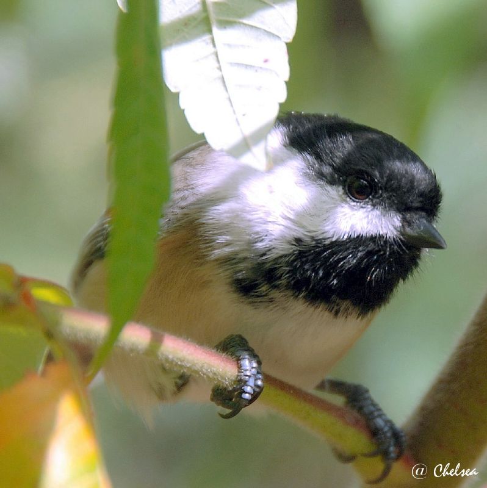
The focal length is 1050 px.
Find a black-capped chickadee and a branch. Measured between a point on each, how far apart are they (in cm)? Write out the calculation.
Black-capped chickadee: at (276, 253), depth ≈ 19.2 cm
Branch: at (224, 373), depth ≈ 14.9 cm
Offset across the image ≈ 1.9 cm
Depth offset = 19.2 − 14.9 = 4.3 cm
Total distance = √(offset across the image² + depth offset²) = √(1.9² + 4.3²) = 4.7 cm
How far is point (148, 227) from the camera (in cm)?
12.8
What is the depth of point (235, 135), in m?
0.14
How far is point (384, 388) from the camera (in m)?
0.25
